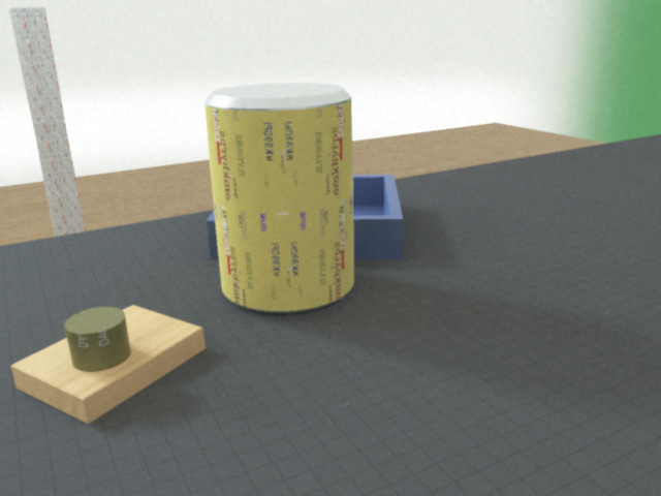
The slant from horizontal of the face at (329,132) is 90 deg.
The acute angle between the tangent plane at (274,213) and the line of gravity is 0 deg.
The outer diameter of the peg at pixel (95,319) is 24 millimeters.
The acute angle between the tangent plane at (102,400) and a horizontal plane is 90 deg.
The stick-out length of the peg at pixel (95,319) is 18 millimeters.
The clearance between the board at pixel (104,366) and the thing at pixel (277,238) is 36 millimeters.
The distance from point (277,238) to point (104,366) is 96 millimeters.
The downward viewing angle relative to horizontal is 21 deg.
